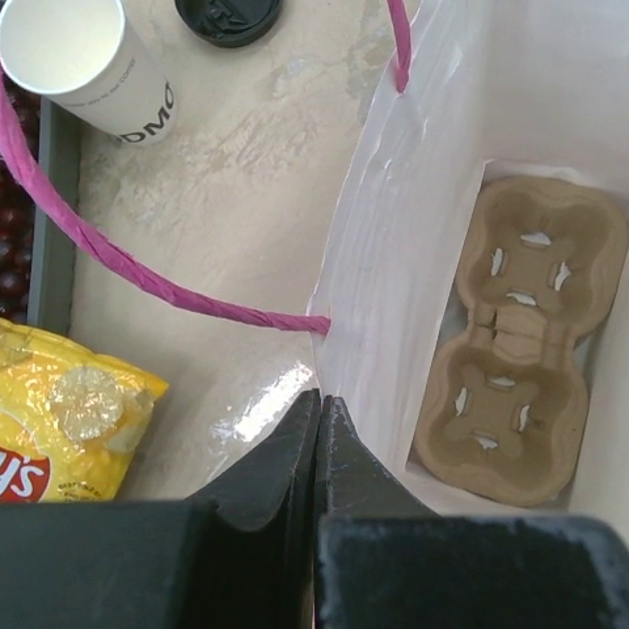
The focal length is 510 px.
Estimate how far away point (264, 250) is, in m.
0.411
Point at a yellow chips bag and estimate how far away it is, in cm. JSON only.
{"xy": [34, 418], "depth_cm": 33.0}
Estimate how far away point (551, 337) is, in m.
0.298
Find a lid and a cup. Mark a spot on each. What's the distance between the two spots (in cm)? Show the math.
Lid: at (224, 22), depth ≈ 43.0 cm
Cup: at (75, 53), depth ≈ 33.0 cm
Gap in the image plane ≈ 10.7 cm
Depth gap = 43.0 − 33.0 = 10.0 cm
Distance = √(gap in the image plane² + depth gap²) = √(10.7² + 10.0²) = 14.6 cm
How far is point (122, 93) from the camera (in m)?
0.351
